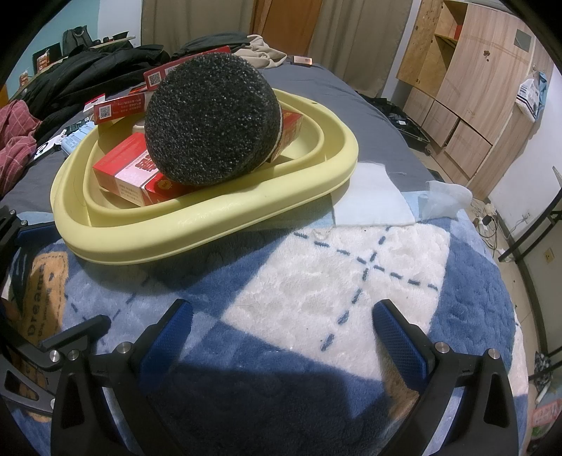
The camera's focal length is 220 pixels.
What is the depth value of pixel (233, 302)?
11.3 cm
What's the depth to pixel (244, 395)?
8.6 cm
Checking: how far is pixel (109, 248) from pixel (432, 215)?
23.4 cm
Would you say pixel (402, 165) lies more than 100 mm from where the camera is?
yes
